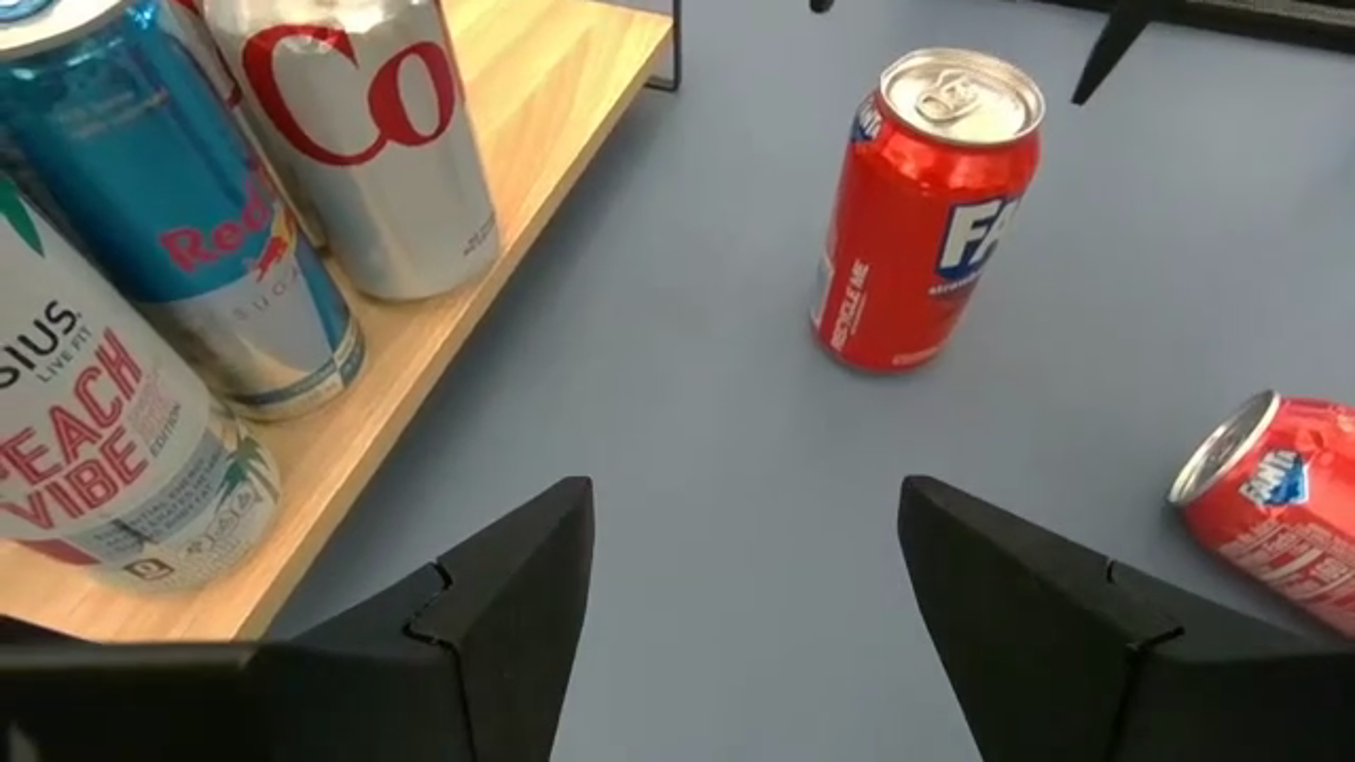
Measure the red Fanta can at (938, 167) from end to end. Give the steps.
Real size ~ 12.4 cm
Edges: (888, 371), (968, 51)
Size in the image = sqrt((968 - 888)**2 + (371 - 51)**2) = 330 px
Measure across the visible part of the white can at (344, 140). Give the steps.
Real size ~ 6.0 cm
Edges: (279, 159), (464, 106)
Size in the image = sqrt((464 - 279)**2 + (159 - 106)**2) = 192 px
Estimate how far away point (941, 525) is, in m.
0.091
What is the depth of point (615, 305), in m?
0.330
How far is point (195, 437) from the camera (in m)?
0.177
